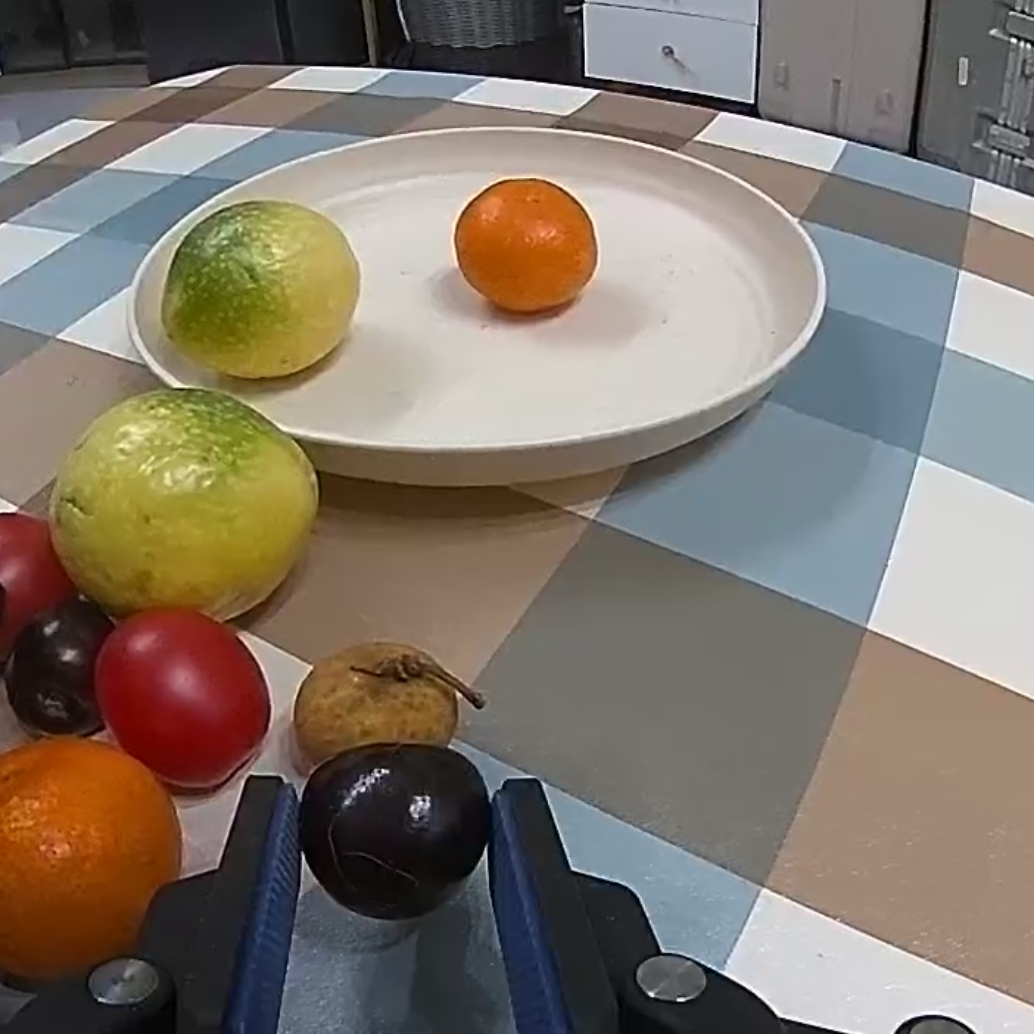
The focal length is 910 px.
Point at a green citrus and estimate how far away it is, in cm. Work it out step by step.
Pixel: (261, 289)
Edge pixels: (159, 299), (359, 281)
Size in pixels = √((359 − 159)² + (299 − 281)²) = 201 px
Real size ≈ 5.1 cm
Distance = focal length × real size ÷ size in pixels = 910 × 5.1 ÷ 201 = 23.1 cm
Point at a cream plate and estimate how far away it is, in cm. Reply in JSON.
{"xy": [673, 340], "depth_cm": 23.8}
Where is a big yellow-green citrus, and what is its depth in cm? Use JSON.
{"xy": [183, 503], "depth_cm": 15.5}
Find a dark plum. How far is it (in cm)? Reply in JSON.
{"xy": [58, 665], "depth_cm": 15.9}
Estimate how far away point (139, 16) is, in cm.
196.6
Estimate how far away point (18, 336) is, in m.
0.295
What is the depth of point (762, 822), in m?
0.144
